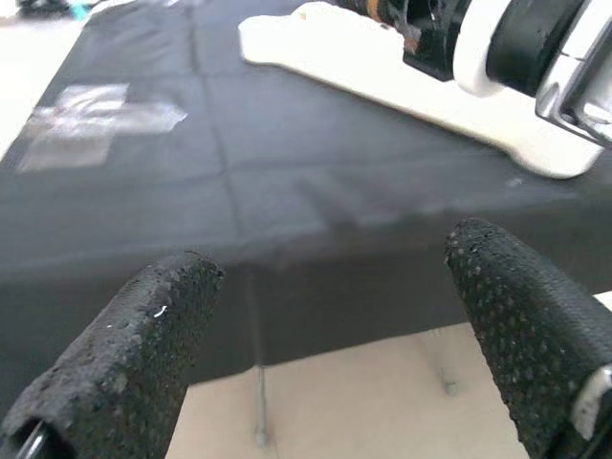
Q1. Nearer to camera: the spot at x=148, y=346, or the spot at x=448, y=143?
A1. The spot at x=148, y=346.

Q2. Checking: how far is the spot at x=172, y=330 from my camera right now?
A2. ~7.4cm.

Q3. Distance of the spot at x=273, y=63 from the lens?
A3. ~43.3cm.

Q4. The spot at x=499, y=316 is how far from the camera?
A4. ~7.5cm.

Q5. How far into the scene is the spot at x=182, y=338, counting from the camera?
A5. ~7.9cm.

Q6. What's the distance from my viewpoint to the spot at x=131, y=369?
A6. ~6.1cm.

